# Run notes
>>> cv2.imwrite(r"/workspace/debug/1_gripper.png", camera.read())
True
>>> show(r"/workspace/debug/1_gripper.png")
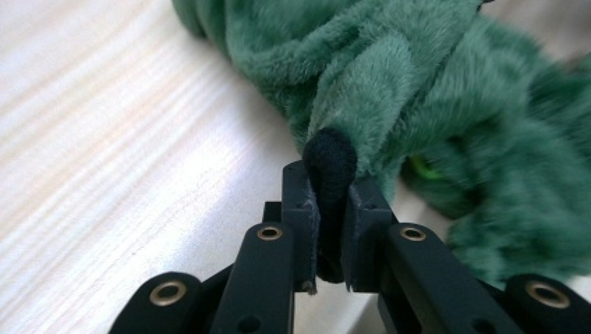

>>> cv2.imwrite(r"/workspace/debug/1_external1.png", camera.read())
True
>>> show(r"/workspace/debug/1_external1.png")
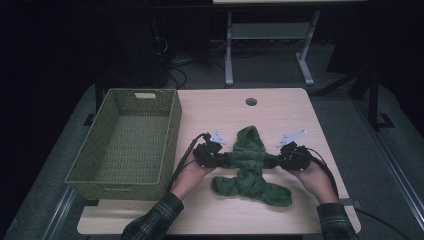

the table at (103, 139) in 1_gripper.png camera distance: 15 cm.
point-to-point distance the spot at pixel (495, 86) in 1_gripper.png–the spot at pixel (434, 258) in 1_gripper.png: 6 cm.
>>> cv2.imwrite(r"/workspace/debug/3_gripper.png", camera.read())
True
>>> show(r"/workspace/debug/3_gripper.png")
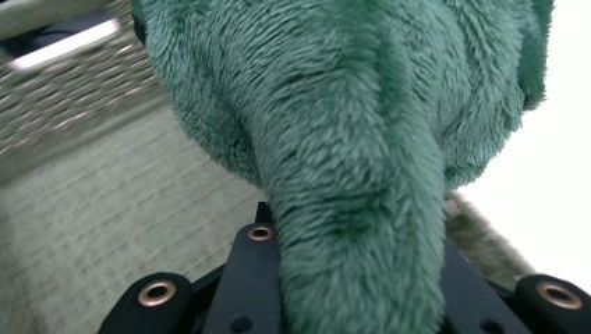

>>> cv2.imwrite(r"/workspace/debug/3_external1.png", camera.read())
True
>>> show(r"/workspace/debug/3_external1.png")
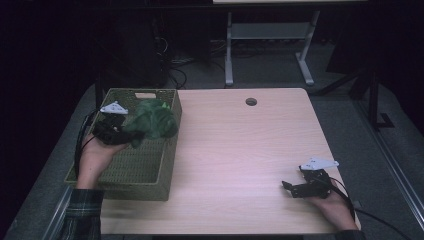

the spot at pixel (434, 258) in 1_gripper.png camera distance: 6 cm.
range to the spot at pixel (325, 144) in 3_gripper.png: 6 cm.
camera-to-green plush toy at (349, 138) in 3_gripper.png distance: 6 cm.
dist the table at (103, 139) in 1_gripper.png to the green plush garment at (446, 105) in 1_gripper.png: 15 cm.
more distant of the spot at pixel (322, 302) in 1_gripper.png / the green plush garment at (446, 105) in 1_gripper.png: The spot at pixel (322, 302) in 1_gripper.png.
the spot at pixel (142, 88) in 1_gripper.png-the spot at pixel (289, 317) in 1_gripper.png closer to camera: The spot at pixel (289, 317) in 1_gripper.png.
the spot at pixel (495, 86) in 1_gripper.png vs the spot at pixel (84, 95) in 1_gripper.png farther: The spot at pixel (84, 95) in 1_gripper.png.
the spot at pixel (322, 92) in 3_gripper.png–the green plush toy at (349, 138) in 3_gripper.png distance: 1 cm.
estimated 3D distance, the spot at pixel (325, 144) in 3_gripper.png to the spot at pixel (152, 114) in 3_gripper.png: 28 cm.
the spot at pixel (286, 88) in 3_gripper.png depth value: 7 cm.
